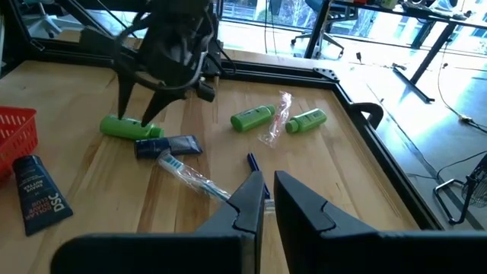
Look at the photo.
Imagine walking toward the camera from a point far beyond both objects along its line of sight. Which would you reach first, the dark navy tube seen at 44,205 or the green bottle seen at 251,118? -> the green bottle
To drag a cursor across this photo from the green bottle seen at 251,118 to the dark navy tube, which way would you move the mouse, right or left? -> left
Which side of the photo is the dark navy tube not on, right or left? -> right
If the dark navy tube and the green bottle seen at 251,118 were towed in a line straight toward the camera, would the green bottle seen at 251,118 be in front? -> no
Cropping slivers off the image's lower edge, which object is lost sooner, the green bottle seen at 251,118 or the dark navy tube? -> the dark navy tube
